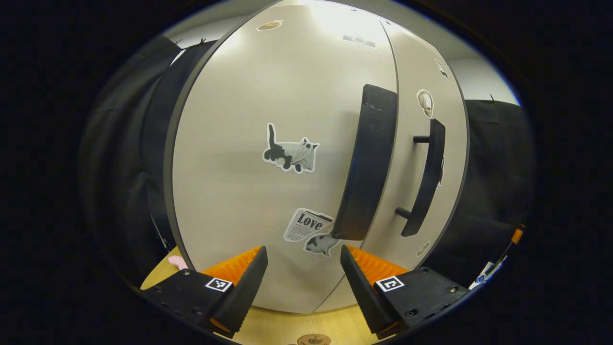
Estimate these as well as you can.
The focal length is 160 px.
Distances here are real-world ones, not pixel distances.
(1) How far apart, point to point, are point x=349, y=83 and point x=346, y=85?
Solution: 0.5 cm
(2) How far is point x=257, y=100 from me, looking through this camera?
Solution: 13.0 cm
(3) If you measured straight from point x=269, y=111 to point x=309, y=123 with a ruler, what would you get?
Solution: 4.1 cm
